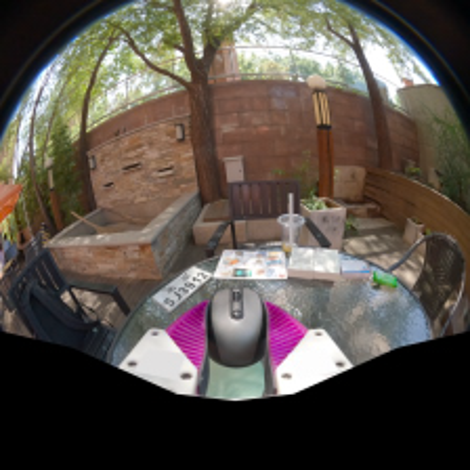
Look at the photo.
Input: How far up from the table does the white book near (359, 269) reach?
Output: 20 mm.
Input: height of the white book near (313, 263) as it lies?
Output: 33 mm.
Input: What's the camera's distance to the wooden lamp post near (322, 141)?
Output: 1824 mm.
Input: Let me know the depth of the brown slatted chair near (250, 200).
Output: 1221 mm.
